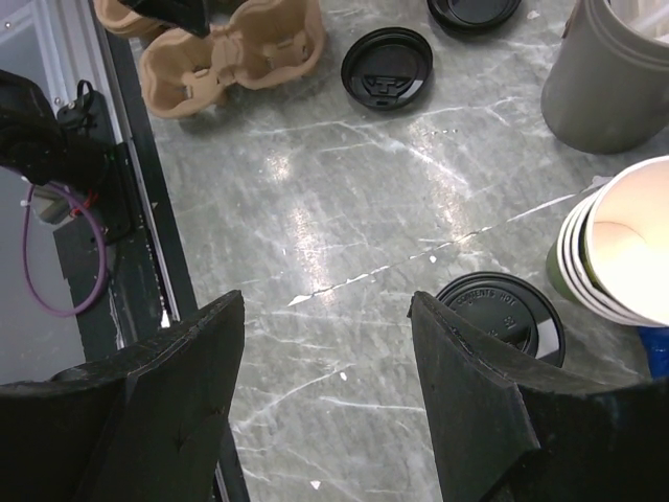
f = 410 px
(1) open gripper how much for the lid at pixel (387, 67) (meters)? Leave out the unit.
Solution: 0.090
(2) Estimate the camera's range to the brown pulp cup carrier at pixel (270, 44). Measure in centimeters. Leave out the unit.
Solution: 46.6
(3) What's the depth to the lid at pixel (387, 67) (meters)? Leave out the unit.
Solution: 0.423
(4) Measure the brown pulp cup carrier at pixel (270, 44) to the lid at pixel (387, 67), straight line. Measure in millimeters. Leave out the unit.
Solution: 143
